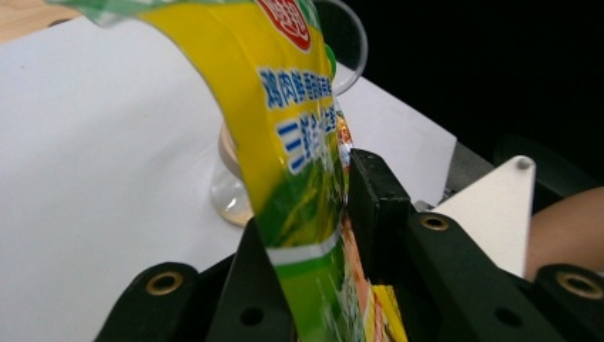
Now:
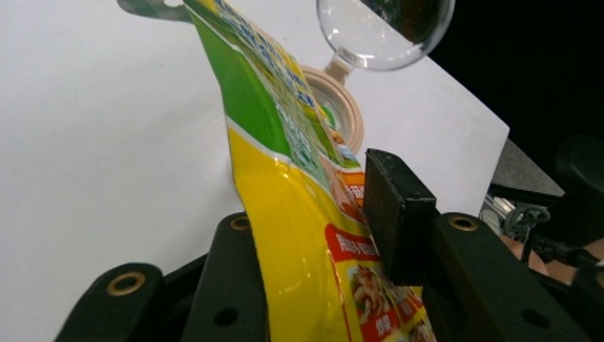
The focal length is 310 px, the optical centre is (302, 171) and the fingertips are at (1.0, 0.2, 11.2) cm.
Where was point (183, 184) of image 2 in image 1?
[172, 213]
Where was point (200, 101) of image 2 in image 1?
[181, 143]
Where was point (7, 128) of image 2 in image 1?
[14, 180]
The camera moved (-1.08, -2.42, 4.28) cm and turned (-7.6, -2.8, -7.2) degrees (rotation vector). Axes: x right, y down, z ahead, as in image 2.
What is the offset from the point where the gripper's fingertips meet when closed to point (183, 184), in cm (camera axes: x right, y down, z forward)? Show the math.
Match in image 1: (172, 213)
Lens distortion: small
Corrected for the turn = (172, 213) rotated by (7.6, 2.8, 7.2) degrees = (189, 156)
Parallax in y = 156 - 184 = -28 px
Pixels from centre = 156 - 171 = -15 px
Depth = (focal length × move down - pixels from centre × move ahead) / parallax = (310 × (-2.42) - (-15) × 4.28) / (-28) = (-750.2 - (-64.2)) / (-28) = -686 / (-28) = 24.5 cm
Right of the camera = (x - centre x) × depth / focal length = (183 - 302) × 24.5 / 310 = -9.4 cm
Down from the camera = (y - centre y) × depth / focal length = (184 - 171) × 24.5 / 310 = 1.0 cm
From the fingertips = (right, down, depth) - fingertips = (-9.4, 1.0, 24.5) - (1.0, 0.2, 11.2) = (-10.4, 0.8, 13.3) cm
Would closing now pinch that exact spot? no
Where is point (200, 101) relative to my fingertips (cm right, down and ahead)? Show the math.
Match in image 1: (181, 143)
Lens distortion: small
Corrected for the turn = (181, 143) rotated by (7.6, 2.8, 7.2) degrees = (202, 87)
Parallax in y = 87 - 101 = -14 px
Pixels from centre = 87 - 171 = -84 px
Depth = (focal length × move down - pixels from centre × move ahead) / parallax = (310 × (-2.42) - (-84) × 4.28) / (-14) = (-750.2 - (-359.52)) / (-14) = -390.68 / (-14) = 27.9 cm
Right of the camera = (x - centre x) × depth / focal length = (200 - 302) × 27.9 / 310 = -9.2 cm
Down from the camera = (y - centre y) × depth / focal length = (101 - 171) × 27.9 / 310 = -6.3 cm
From the fingertips = (right, down, depth) - fingertips = (-9.2, -6.3, 27.9) - (1.0, 0.2, 11.2) = (-10.2, -6.5, 16.7) cm
Would closing now pinch that exact spot? no
